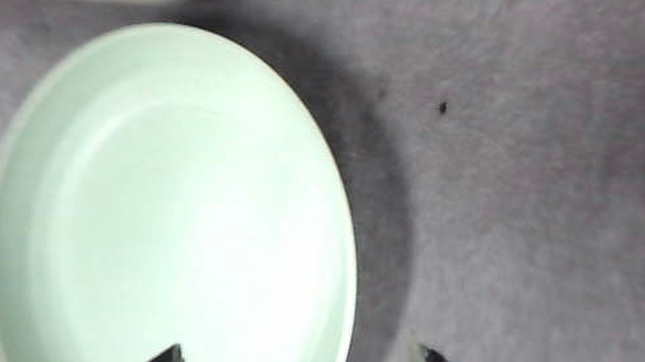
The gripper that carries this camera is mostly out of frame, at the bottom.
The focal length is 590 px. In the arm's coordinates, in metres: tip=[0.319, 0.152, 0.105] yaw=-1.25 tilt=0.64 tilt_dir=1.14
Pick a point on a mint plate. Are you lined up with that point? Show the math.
Mint plate: pixel (40, 167)
Going straight down, the gripper lands at: (422, 328)
Error right in the picture ≈ -0.176 m
Error up in the picture ≈ 0.068 m
Picture right, in the arm's axes = (cos(yaw), sin(yaw)) = (cos(-1.25), sin(-1.25)) = (0.315, -0.949)
Picture up, in the arm's axes = (-sin(yaw), cos(yaw)) = (0.949, 0.315)
Move = error right · picture right + error up · picture up = -0.176 · (0.315, -0.949) + 0.068 · (0.949, 0.315) = (0.009, 0.188) m
New position = tip + move = (0.319, 0.152) + (0.009, 0.188) = (0.328, 0.340) m
Length of the move = √(0.009² + 0.188²) = 0.188 m
Lined up (within 0.02 m)? 0.188 ≥ 0.02, so no
